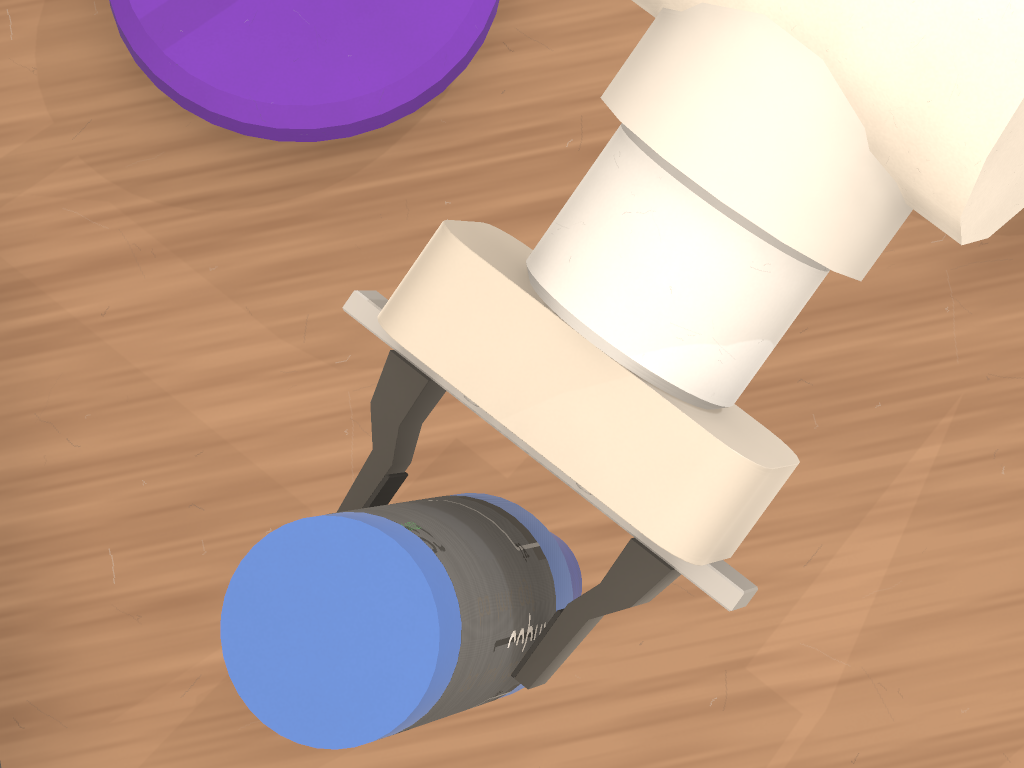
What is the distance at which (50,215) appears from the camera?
1008 mm

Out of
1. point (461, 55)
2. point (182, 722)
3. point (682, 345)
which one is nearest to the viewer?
point (682, 345)

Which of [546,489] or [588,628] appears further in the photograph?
[546,489]

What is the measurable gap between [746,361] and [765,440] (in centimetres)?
2.7

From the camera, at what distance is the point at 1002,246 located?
3.296ft

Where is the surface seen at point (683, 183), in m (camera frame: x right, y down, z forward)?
(0.039, -0.045, 0.794)

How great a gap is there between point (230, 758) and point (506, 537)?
0.484 ft

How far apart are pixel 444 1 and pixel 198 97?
0.076 m

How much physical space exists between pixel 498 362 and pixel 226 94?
222 millimetres

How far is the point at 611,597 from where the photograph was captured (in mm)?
822

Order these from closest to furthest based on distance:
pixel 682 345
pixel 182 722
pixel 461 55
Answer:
1. pixel 682 345
2. pixel 182 722
3. pixel 461 55

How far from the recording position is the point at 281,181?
1013mm

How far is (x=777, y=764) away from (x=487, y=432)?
0.124m

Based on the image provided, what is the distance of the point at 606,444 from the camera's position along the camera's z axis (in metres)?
0.804

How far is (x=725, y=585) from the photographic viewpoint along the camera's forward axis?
81.5 cm

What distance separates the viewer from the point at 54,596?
96.2 centimetres

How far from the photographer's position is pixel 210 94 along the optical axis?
3.299 ft

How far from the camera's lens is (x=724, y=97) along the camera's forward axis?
30.81 inches

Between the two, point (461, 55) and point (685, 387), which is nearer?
point (685, 387)

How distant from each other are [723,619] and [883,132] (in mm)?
220

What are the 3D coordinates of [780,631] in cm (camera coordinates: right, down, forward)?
(7.3, 6.7, 95.8)

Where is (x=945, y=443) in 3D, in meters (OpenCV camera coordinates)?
(0.121, 0.017, 0.980)
